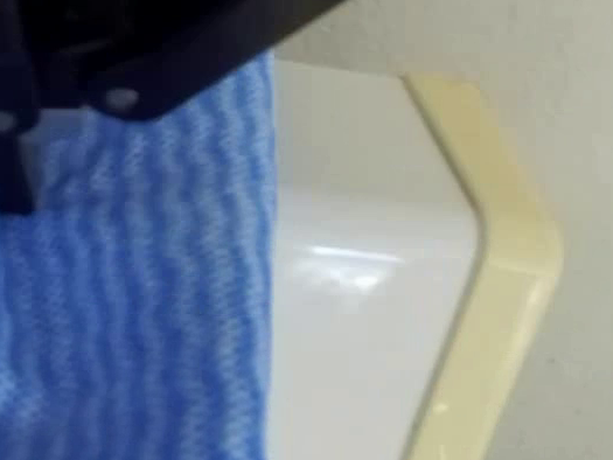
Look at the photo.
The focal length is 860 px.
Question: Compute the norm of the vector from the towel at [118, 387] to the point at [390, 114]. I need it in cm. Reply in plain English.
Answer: About 12 cm apart.

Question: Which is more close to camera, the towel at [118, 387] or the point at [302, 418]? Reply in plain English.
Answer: It's the towel at [118, 387].

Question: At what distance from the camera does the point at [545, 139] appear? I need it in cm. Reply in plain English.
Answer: Approximately 46 cm.

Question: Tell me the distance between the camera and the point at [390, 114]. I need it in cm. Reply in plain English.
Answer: Depth: 23 cm.

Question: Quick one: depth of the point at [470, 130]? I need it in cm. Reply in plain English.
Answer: That's 23 cm.

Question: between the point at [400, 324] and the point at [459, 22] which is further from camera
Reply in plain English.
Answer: The point at [459, 22] is further.

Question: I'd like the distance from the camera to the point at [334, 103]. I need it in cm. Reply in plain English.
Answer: Roughly 23 cm.

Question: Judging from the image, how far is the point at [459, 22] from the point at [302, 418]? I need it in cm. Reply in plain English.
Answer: Looks like 25 cm.

